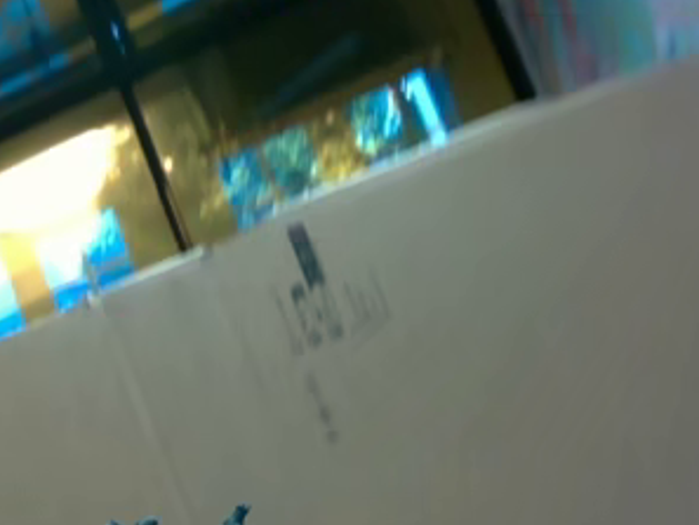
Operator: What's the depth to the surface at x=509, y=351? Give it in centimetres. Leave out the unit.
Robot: 79.2
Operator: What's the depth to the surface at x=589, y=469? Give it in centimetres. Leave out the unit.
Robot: 78.9
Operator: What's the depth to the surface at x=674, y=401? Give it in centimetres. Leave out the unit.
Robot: 78.2
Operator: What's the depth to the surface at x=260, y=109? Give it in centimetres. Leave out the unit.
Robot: 272.4
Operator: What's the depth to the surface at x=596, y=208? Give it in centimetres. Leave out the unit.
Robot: 78.5
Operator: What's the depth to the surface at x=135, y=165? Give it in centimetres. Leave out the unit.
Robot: 276.2
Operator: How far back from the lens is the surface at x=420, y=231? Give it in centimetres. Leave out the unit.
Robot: 79.7
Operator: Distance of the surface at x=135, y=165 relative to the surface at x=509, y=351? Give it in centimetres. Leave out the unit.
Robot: 223.1
